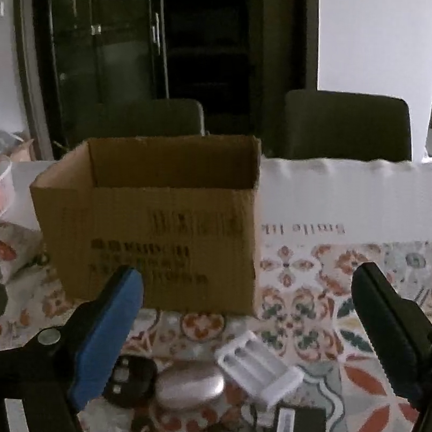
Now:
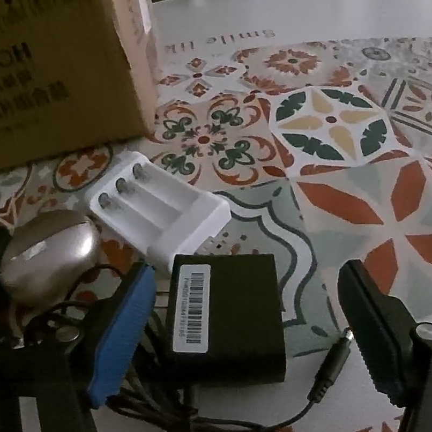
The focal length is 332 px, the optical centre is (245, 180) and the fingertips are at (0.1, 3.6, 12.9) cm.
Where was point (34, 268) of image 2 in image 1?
[186, 395]
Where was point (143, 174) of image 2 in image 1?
[251, 346]
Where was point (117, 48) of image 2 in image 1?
[250, 269]
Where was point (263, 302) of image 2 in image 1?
[317, 431]
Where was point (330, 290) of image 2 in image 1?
[349, 427]
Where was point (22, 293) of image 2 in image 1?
[169, 405]
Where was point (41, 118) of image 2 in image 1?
[180, 288]
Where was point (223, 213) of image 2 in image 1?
[299, 380]
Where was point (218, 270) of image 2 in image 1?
[298, 413]
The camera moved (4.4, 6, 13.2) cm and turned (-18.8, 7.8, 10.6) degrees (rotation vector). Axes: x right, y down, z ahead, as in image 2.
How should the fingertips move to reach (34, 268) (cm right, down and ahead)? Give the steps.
Match in image 1: (186, 395)
Lens distortion: too large to triangulate
Depth ≈ 12.8 cm
Right of the camera ≈ -9.9 cm
Down from the camera ≈ 4.1 cm
From the fingertips = (right, down, depth) - fingertips = (-9.9, 4.1, 12.8) - (0.1, 3.6, 12.9) = (-10.0, 0.5, -0.1) cm
Would closing now pinch that exact spot? no
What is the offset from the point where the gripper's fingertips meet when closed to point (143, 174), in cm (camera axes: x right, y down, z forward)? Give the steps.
Match in image 1: (251, 346)
Lens distortion: too large to triangulate
Depth ≈ 18.8 cm
Right of the camera ≈ -6.0 cm
Down from the camera ≈ -0.4 cm
From the fingertips = (right, down, depth) - fingertips = (-6.0, -0.4, 18.8) - (0.1, 3.6, 12.9) = (-6.1, -4.0, 5.9) cm
Would closing now pinch that exact spot? no
